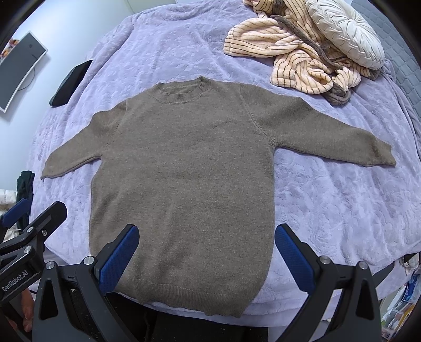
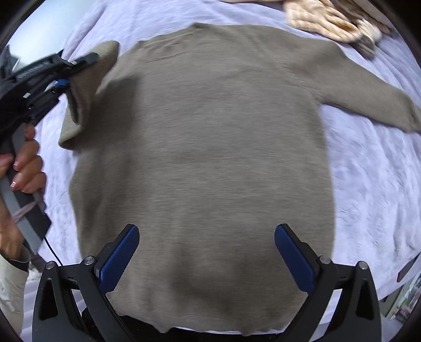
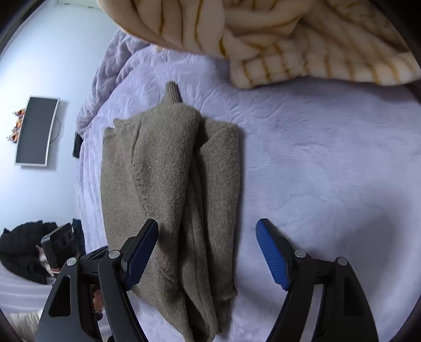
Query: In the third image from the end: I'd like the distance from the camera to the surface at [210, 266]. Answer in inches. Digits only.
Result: 9.7
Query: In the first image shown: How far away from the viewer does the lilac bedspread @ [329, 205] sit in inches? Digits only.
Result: 10.1
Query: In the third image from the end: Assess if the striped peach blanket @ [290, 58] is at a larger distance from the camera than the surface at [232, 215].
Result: Yes.
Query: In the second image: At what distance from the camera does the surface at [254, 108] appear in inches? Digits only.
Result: 6.6
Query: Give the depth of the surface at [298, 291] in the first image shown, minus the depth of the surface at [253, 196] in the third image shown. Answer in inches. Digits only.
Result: 3.9
